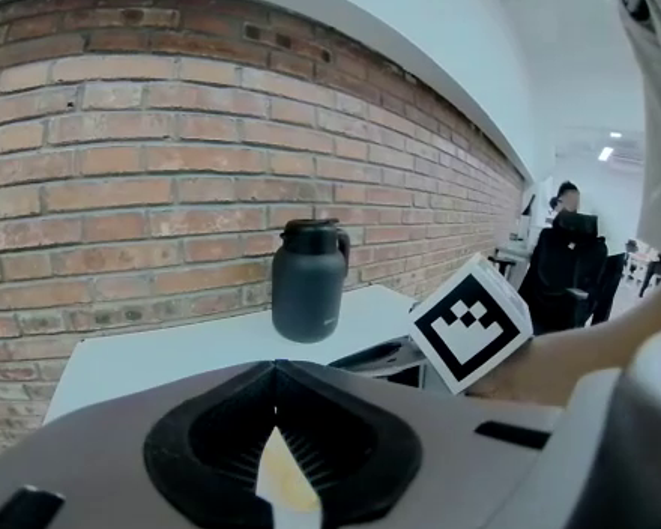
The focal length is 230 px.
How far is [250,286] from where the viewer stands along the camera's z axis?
18.66 inches

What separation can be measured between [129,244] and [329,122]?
51.1 cm

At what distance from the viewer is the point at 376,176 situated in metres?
0.640

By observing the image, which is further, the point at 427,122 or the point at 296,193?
the point at 427,122

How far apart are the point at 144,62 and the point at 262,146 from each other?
0.279 meters

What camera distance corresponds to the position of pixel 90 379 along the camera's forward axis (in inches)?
7.85

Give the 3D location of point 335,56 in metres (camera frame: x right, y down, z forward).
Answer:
(0.041, -0.520, 0.456)

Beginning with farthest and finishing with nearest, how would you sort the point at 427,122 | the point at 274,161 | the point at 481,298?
the point at 427,122 → the point at 274,161 → the point at 481,298

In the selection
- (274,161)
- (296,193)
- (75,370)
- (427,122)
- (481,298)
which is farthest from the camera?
(427,122)

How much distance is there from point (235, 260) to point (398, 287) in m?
0.624

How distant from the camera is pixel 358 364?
0.205 metres

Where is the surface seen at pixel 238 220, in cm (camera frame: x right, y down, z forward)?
(-18.2, -9.0, 42.0)

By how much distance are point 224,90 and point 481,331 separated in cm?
50.9

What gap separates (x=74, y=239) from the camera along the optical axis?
0.749 feet

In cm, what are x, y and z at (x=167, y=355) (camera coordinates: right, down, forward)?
(-26.8, 16.0, 30.5)

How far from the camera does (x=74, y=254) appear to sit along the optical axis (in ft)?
0.762

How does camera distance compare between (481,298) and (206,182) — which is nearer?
(481,298)

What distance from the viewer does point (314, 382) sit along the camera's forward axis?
8.4cm

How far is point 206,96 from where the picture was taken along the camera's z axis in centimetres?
31.5

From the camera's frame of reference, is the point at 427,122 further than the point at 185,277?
Yes

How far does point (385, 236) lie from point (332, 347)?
42.9 cm

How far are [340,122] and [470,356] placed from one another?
56.1 centimetres

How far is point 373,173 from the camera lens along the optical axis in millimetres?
629
